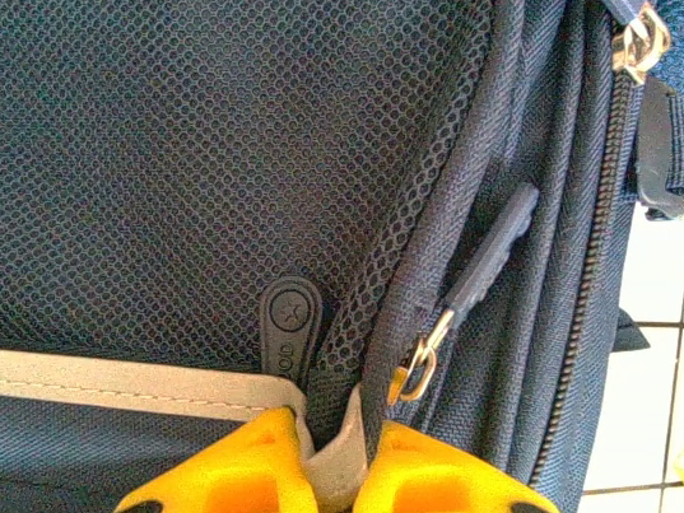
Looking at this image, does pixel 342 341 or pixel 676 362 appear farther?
pixel 676 362

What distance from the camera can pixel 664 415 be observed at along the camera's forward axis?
31.2 centimetres

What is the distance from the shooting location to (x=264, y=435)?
0.268 feet

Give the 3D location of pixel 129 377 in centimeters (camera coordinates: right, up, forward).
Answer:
(-4.9, -2.8, 11.4)

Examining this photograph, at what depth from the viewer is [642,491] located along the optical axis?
12.19 inches

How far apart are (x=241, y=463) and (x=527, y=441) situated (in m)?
0.066

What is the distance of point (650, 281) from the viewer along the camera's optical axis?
30.1cm

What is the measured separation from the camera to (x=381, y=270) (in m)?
0.087

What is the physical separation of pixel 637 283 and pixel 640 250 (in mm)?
19

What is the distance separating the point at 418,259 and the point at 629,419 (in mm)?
285

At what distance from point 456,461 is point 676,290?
298 millimetres

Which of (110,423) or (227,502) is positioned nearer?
(227,502)

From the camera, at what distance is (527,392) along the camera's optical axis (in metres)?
0.108

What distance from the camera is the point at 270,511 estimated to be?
2.72 inches

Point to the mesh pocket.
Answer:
[168, 121]

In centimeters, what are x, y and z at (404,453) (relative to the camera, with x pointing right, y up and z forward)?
(0.9, -3.0, 7.7)

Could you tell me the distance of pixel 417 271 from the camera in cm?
8.5

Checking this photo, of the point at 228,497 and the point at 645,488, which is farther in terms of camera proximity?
the point at 645,488
